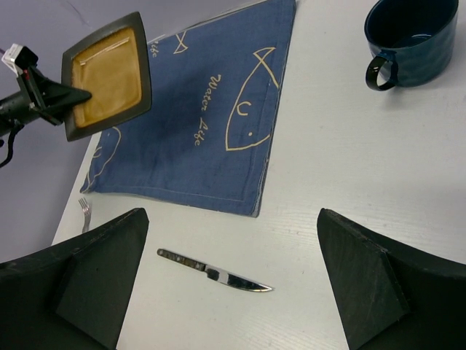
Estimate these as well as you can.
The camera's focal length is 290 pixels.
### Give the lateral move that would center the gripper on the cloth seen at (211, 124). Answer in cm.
left: 3.9

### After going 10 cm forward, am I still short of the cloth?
yes

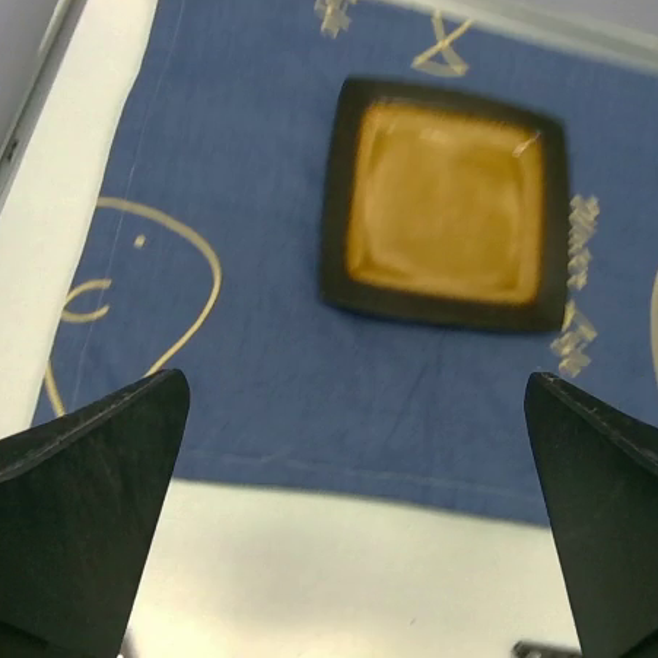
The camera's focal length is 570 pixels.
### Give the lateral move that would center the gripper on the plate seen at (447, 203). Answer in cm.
right: 6.0

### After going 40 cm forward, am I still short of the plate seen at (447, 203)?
no

